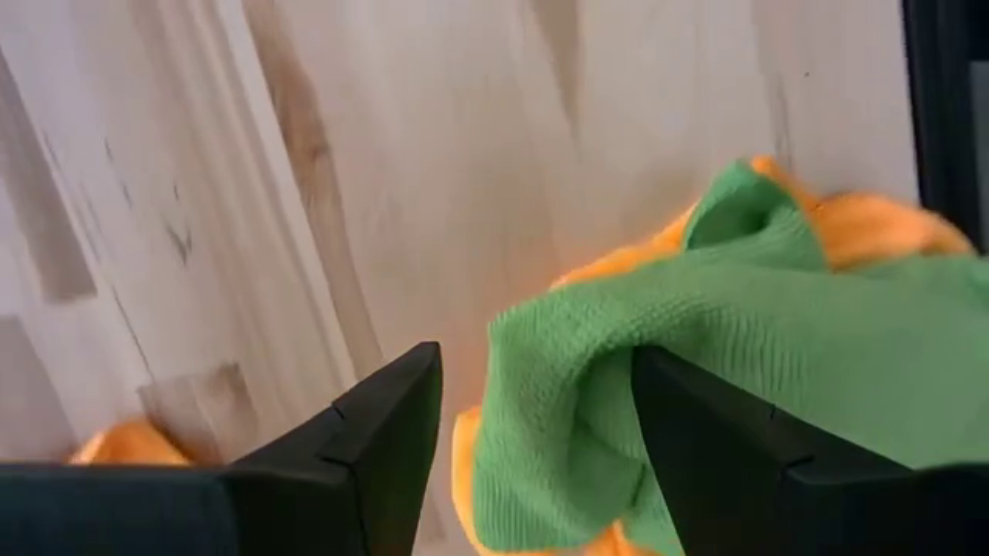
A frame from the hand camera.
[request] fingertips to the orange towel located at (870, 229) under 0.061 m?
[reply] No
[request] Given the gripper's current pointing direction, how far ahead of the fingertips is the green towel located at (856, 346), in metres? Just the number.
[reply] 0.014
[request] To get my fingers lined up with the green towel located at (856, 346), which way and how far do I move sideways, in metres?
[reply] 0.079 to the right
